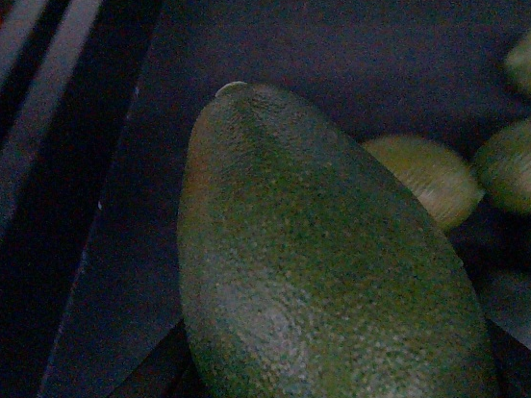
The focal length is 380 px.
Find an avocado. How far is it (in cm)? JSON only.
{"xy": [334, 317], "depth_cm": 5.7}
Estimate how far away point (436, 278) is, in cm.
6.4
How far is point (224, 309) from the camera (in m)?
0.063
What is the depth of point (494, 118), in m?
0.273
